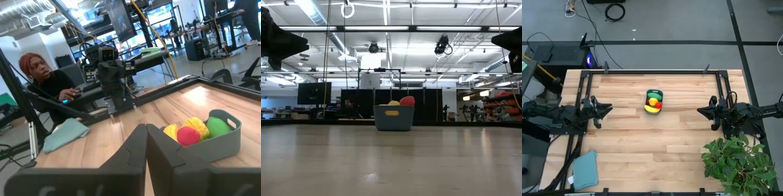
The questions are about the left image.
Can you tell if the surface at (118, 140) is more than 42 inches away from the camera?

No

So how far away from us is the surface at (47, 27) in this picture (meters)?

5.170 meters

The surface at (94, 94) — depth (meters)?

1.106 meters

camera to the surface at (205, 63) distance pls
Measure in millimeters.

3988 millimeters

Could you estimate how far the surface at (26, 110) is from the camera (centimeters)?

70.7 centimeters

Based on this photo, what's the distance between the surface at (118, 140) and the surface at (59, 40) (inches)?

221.1 inches

